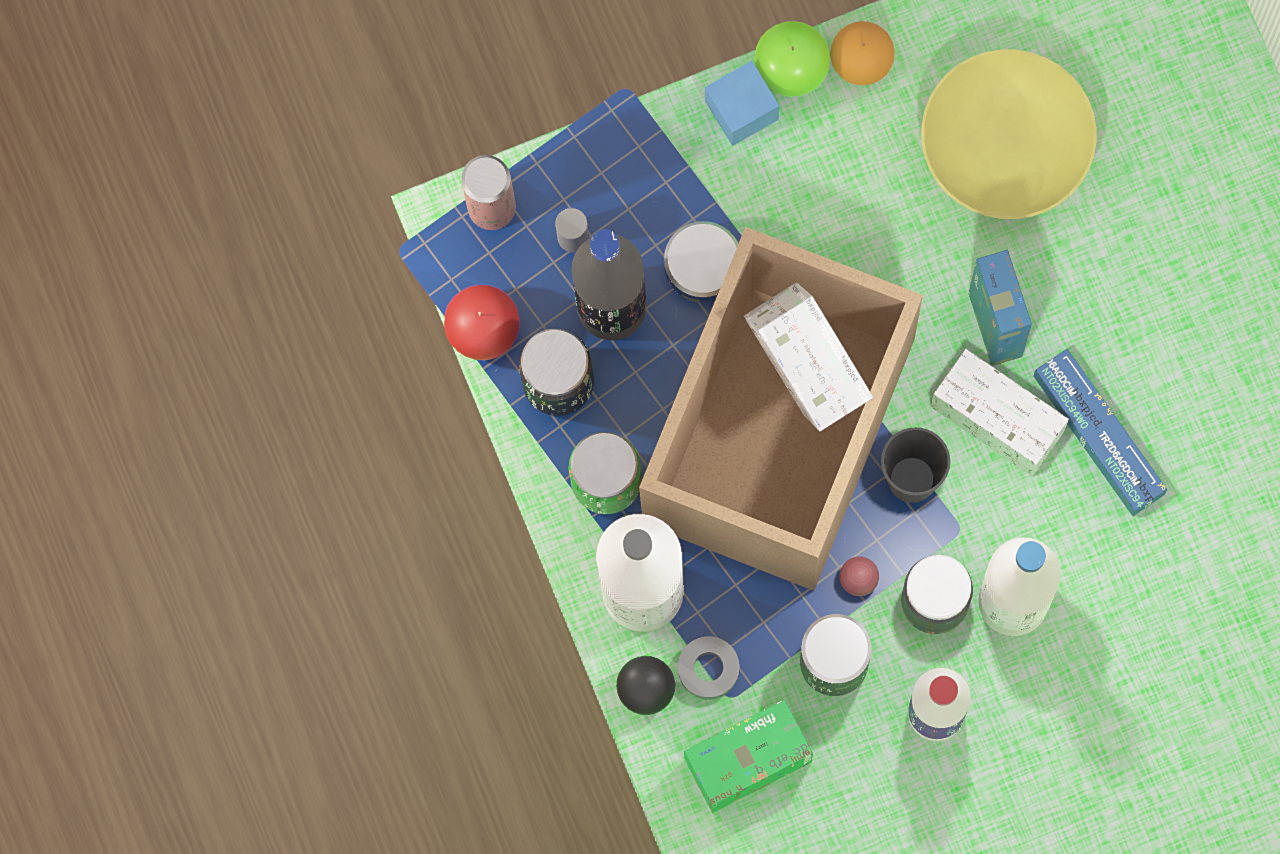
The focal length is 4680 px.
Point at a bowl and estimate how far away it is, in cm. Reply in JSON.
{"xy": [1008, 134], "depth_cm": 516.6}
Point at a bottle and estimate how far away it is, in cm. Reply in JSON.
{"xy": [939, 704], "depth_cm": 487.6}
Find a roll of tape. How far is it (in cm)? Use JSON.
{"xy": [708, 649], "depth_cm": 504.6}
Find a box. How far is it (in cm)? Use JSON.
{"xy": [999, 307], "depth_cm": 495.7}
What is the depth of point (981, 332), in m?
5.12
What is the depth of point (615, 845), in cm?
592.2
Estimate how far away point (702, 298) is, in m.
5.12
